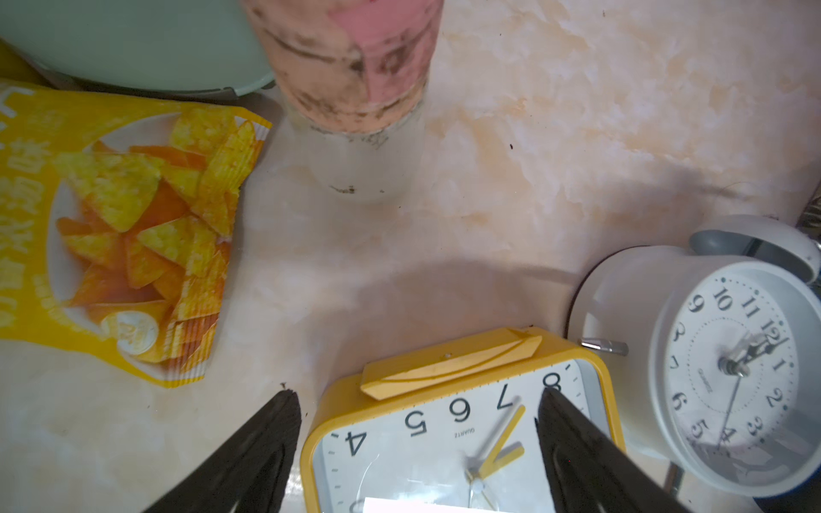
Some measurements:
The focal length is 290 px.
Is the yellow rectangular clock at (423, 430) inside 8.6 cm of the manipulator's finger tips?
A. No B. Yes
B
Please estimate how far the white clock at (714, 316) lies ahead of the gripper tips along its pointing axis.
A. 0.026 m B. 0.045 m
B
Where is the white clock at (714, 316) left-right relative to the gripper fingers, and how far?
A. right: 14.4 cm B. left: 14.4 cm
A
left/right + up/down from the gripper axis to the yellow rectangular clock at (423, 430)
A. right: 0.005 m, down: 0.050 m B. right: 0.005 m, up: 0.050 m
A
